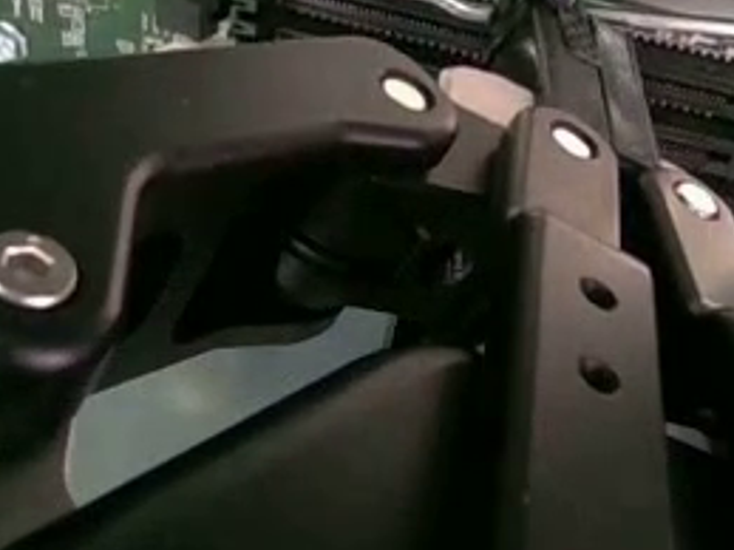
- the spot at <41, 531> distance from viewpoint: 3 inches
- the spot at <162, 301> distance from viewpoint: 4 inches
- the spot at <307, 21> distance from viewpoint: 7 inches
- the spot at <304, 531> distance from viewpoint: 3 inches
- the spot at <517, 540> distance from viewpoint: 3 inches
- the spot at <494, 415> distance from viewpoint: 3 inches
